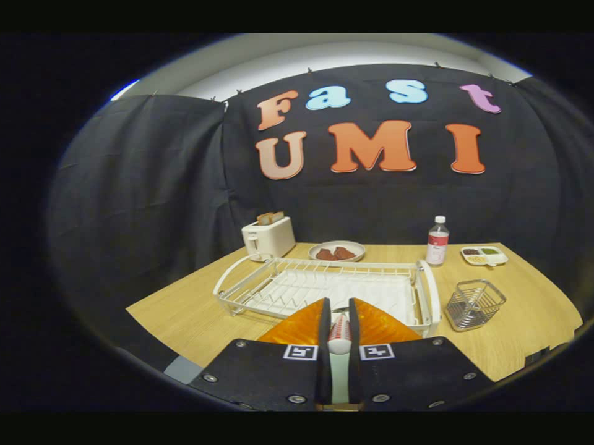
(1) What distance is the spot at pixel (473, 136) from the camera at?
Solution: 485mm
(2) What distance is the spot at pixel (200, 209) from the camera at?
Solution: 1031mm
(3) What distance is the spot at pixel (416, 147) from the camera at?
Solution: 621mm
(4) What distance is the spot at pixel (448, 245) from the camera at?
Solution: 636mm
